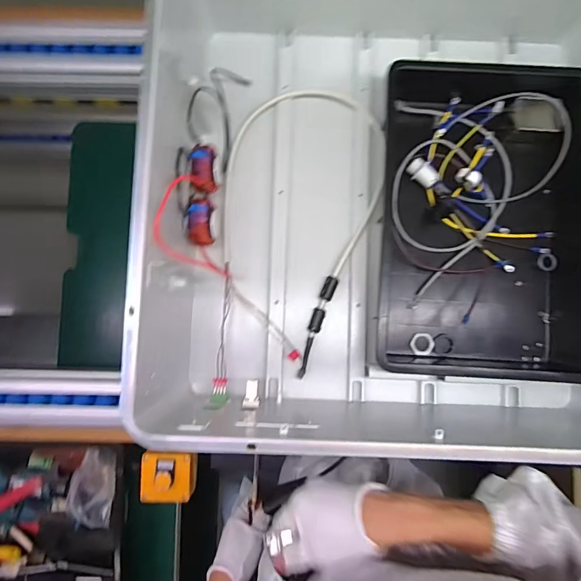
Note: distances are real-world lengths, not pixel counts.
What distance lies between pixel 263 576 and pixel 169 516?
0.311 metres

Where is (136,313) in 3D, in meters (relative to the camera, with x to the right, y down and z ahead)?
(-0.159, 0.023, 0.409)

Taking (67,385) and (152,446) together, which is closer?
(152,446)

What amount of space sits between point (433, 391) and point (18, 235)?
1753 mm

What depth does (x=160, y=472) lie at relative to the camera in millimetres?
616

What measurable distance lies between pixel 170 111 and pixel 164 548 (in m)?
0.722

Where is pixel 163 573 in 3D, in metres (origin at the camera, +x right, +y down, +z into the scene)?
(-0.227, 0.505, 0.706)

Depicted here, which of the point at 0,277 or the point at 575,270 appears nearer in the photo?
the point at 575,270

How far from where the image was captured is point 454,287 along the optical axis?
2.000ft

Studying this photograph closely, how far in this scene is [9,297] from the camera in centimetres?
169.9

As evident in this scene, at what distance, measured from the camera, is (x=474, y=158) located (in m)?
0.594

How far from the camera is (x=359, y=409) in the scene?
1.960ft

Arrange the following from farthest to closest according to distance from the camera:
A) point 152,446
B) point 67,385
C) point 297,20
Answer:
point 67,385
point 297,20
point 152,446

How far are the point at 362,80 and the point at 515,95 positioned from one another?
0.762 feet

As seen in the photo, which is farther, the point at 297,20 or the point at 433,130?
the point at 297,20

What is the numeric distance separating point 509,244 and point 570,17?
0.344 metres

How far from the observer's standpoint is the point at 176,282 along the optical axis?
1.634 ft

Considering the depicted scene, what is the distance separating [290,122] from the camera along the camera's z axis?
0.628 m

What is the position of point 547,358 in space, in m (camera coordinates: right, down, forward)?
(0.384, 0.102, 0.592)

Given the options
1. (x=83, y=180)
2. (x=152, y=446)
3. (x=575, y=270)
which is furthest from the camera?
(x=83, y=180)

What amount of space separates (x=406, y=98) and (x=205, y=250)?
386 millimetres

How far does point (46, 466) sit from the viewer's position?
70.3 cm

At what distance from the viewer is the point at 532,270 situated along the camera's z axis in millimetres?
603
